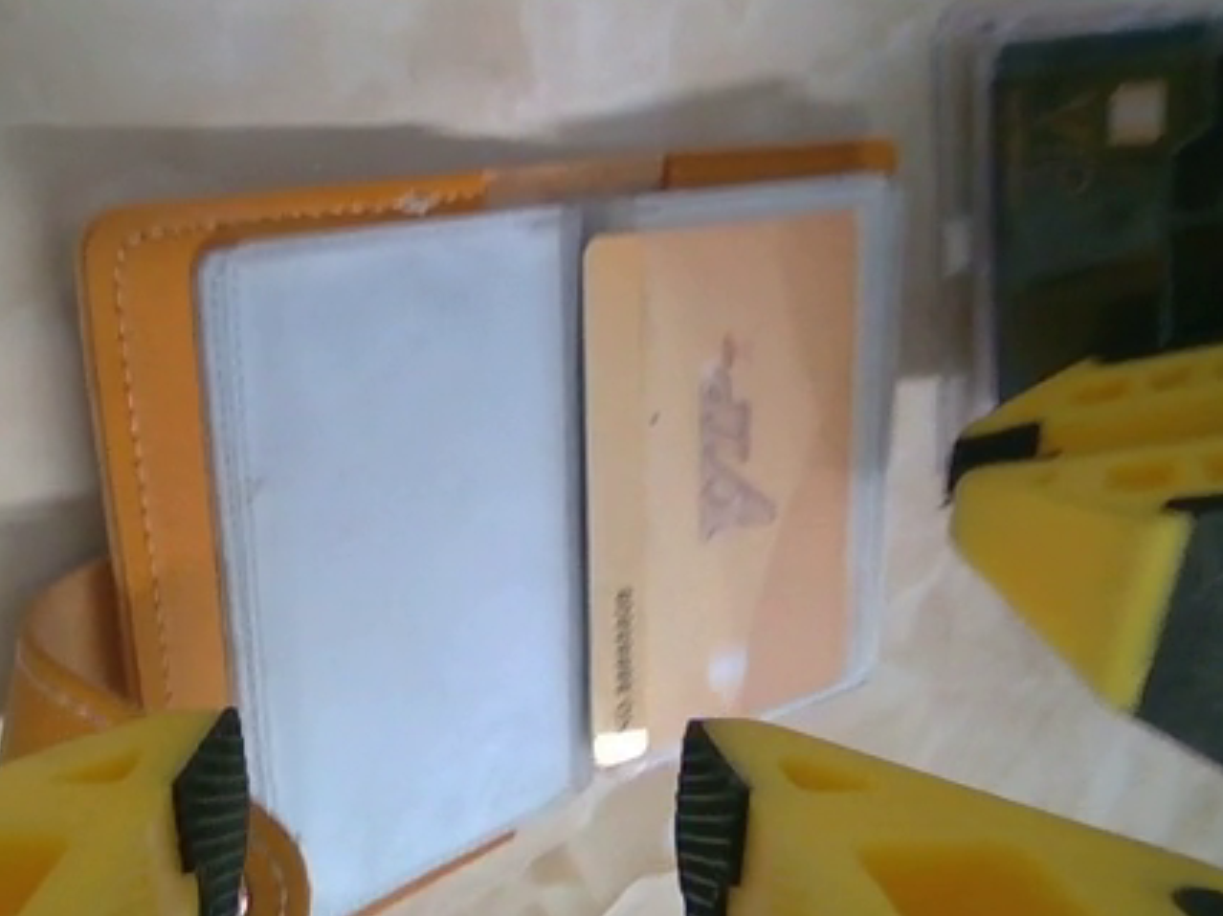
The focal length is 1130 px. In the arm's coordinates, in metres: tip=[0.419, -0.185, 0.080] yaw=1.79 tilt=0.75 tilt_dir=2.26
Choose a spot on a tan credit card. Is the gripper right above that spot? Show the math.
Tan credit card: pixel (719, 331)
Where the gripper would land: (183, 596)
Gap right in the image ≈ 0.087 m
Gap up in the image ≈ 0.027 m
Image right, in the arm's axes = (cos(yaw), sin(yaw)) = (cos(1.79), sin(1.79)) = (-0.217, 0.976)
Image up, in the arm's axes = (-sin(yaw), cos(yaw)) = (-0.976, -0.217)
Move = gap right * image right + gap up * image up = 0.087 * (-0.217, 0.976) + 0.027 * (-0.976, -0.217) = (-0.045, 0.079) m
Goal = tip + move = (0.419, -0.185) + (-0.045, 0.079) = (0.374, -0.106) m
Distance to move = sqrt((-0.045)^2 + 0.079^2) = 0.091 m
Lined up (within 0.02 m)? 0.091 >= 0.02, so no
